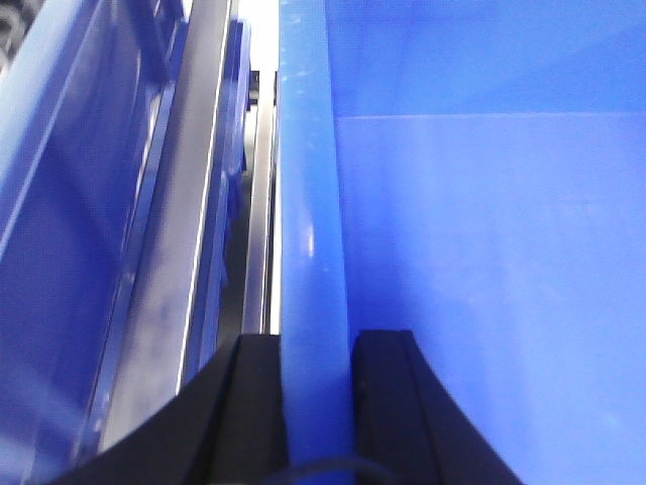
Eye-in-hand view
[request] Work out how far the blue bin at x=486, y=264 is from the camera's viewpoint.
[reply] 292 mm
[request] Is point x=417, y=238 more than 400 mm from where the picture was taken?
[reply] No
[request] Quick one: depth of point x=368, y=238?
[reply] 295 mm
